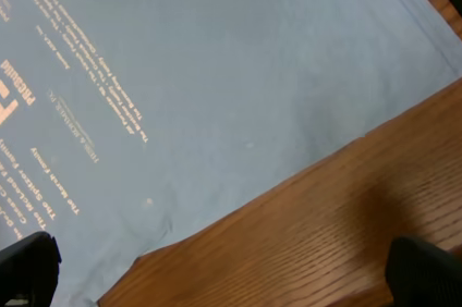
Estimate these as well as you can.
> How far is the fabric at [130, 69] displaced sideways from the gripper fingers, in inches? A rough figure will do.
Just about 4 in to the left.
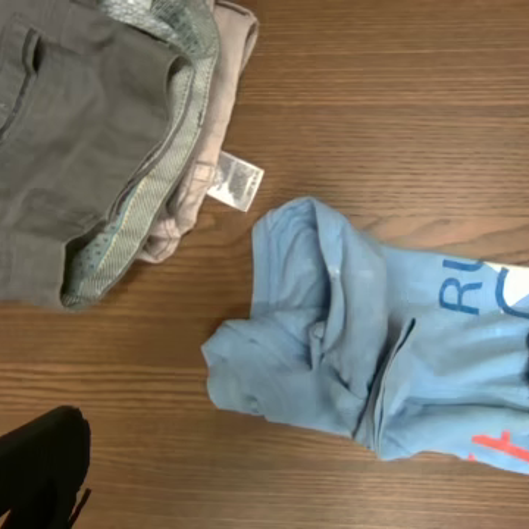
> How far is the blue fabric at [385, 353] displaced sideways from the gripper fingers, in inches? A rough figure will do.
Just about 2 in to the right.
